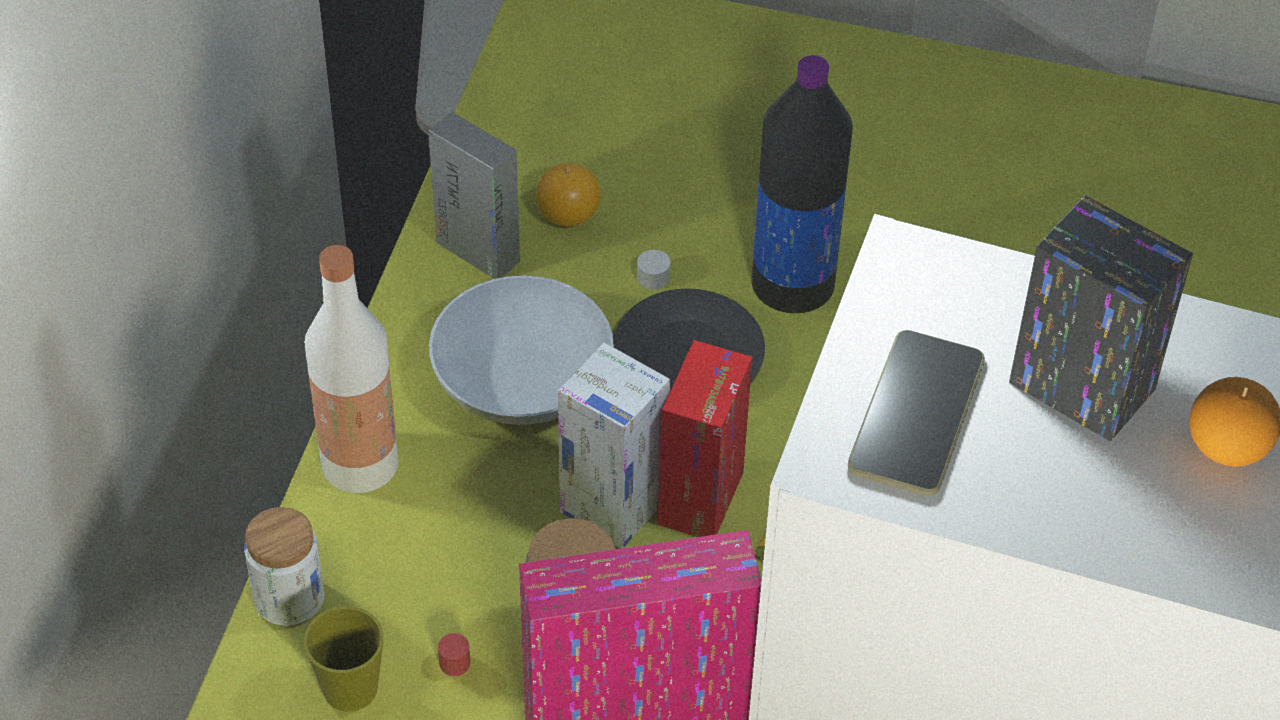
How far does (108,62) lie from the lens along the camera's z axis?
2464 mm

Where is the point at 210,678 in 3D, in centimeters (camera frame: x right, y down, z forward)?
(-39.6, 29.4, 229.2)

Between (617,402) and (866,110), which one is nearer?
(617,402)

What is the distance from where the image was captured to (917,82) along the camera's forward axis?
281.2cm

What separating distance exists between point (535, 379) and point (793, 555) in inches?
25.18

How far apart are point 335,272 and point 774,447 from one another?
50.8cm

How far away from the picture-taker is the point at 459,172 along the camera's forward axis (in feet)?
8.284

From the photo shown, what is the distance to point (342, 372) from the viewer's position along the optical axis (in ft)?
7.509

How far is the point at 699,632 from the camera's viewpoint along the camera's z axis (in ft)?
6.775

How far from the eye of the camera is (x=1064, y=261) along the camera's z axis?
1.822 metres

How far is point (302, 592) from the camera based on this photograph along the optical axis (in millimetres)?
2293

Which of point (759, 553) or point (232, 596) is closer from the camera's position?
point (759, 553)

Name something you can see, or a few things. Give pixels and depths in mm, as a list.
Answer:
- phone (916, 412): 1923 mm
- cylinder (653, 269): 2592 mm

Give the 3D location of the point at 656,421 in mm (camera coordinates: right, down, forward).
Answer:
(15, 57, 2307)

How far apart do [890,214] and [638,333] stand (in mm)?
326

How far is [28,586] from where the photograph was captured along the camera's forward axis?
8.344ft

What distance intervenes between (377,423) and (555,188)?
38.6 centimetres

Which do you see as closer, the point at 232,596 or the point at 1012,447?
the point at 1012,447
